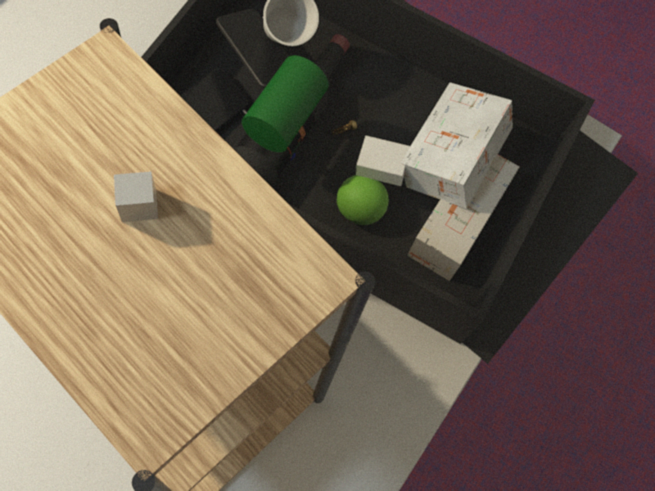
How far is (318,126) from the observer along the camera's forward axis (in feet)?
4.08

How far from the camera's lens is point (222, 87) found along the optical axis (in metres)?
1.22

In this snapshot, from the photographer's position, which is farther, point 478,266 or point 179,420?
point 478,266

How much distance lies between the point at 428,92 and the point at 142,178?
0.77 metres

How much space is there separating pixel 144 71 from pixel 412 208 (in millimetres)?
599

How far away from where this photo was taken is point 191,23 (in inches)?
47.15

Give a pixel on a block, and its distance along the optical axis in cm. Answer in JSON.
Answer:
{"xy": [135, 196], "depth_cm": 60.8}

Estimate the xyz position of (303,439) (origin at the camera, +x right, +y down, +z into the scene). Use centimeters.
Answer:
(-3.3, 26.4, 106.4)

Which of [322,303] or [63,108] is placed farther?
[63,108]

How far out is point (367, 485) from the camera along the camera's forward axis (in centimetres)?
104.9

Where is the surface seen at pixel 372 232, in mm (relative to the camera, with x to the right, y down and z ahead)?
(69, -19, 1182)

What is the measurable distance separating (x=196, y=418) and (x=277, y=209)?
18.2 cm

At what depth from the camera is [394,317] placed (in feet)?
3.74

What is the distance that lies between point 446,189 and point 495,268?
13.3 centimetres

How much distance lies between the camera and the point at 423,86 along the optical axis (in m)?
1.29

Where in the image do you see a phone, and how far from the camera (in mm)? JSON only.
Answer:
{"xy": [253, 44], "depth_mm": 1181}

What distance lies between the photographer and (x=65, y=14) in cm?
128.5

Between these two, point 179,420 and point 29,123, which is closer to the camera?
point 179,420

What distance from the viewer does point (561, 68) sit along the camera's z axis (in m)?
2.31
